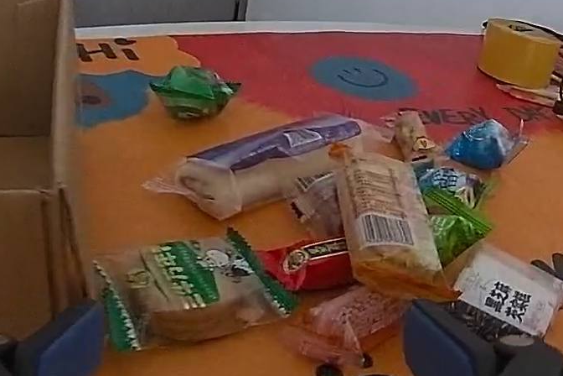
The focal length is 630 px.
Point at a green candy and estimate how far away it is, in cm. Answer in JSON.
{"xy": [194, 93], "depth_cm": 38.8}
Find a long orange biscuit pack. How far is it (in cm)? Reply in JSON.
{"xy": [387, 230], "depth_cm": 25.8}
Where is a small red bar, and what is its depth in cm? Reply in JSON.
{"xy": [316, 263], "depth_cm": 27.7}
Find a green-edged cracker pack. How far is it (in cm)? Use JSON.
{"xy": [190, 289], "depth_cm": 24.8}
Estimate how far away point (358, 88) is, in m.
0.50
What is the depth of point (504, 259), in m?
0.29
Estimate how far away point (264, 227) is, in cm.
32.4
